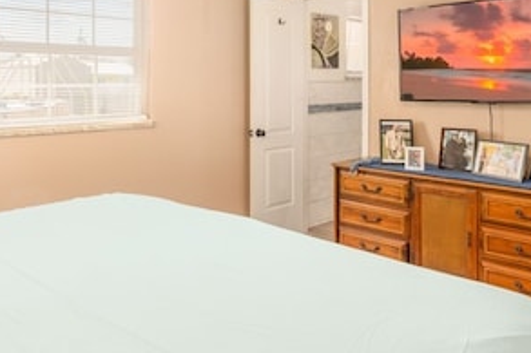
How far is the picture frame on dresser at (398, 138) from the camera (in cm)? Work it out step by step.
Edges: (396, 119), (396, 164)
Actual span ≈ 32.2 cm
Span in the image = 164 - 119 = 45 px
Focal length ≈ 540 px
Depth = focal length * actual span / span in the image = 540 * 32.2 / 45 = 386.4 cm
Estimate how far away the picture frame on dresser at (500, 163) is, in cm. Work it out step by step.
Edges: (475, 156), (527, 163)
Actual span ≈ 31.9 cm
Span in the image = sqrt((527 - 475)^2 + (163 - 156)^2) = 52 px
Depth = focal length * actual span / span in the image = 540 * 31.9 / 52 = 331.3 cm
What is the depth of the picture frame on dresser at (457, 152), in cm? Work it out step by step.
Edges: (457, 127), (457, 170)
Actual span ≈ 28.5 cm
Span in the image = 170 - 127 = 43 px
Depth = focal length * actual span / span in the image = 540 * 28.5 / 43 = 357.9 cm
